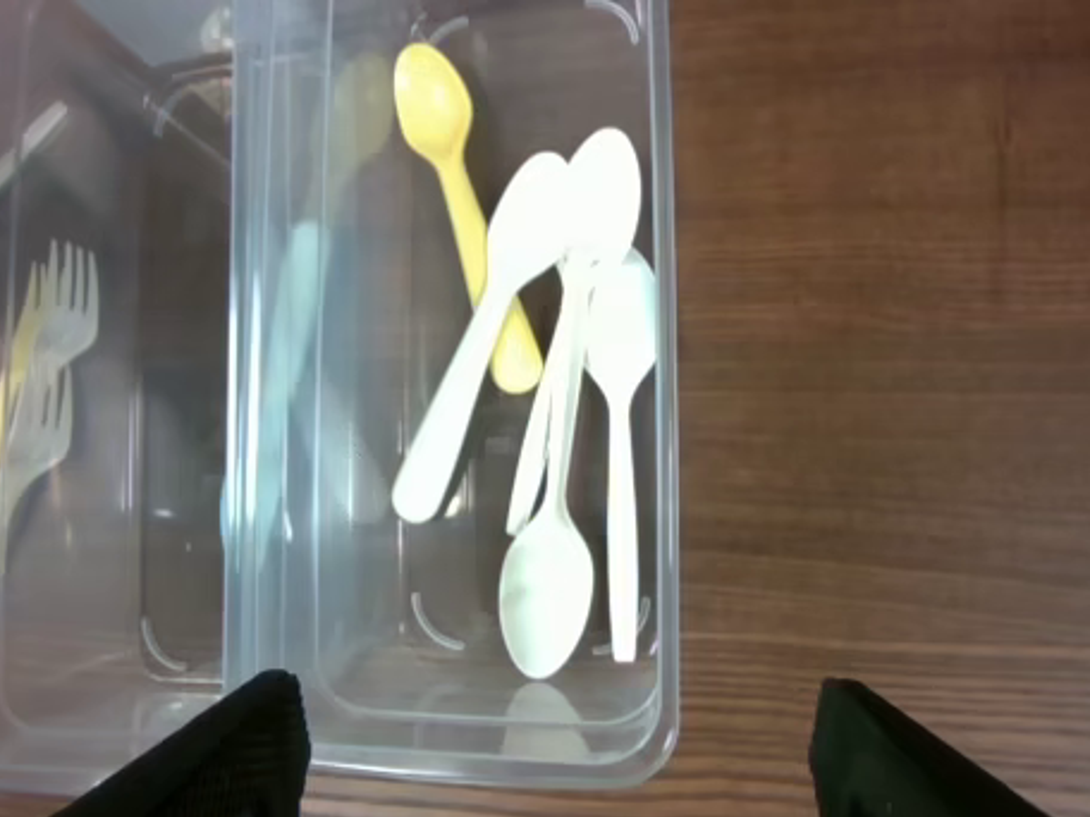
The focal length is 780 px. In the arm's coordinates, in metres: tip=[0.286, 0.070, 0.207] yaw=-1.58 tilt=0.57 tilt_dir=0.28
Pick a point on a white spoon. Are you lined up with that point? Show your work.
White spoon: at (529, 225)
Where the gripper would land: (655, 577)
Error right in the picture ≈ -0.048 m
Error up in the picture ≈ 0.139 m
Picture right, in the arm's axes = (cos(yaw), sin(yaw)) = (cos(-1.58), sin(-1.58)) = (-0.009, -1.000)
Picture up, in the arm's axes = (-sin(yaw), cos(yaw)) = (1.000, -0.009)
Move = error right · picture right + error up · picture up = -0.048 · (-0.009, -1.000) + 0.139 · (1.000, -0.009) = (0.139, 0.047) m
Target = tip + move = (0.286, 0.070) + (0.139, 0.047) = (0.425, 0.117) m
Distance to move = √(0.139² + 0.047²) = 0.147 m
Lined up (within 0.02 m)? 0.147 ≥ 0.02, so no
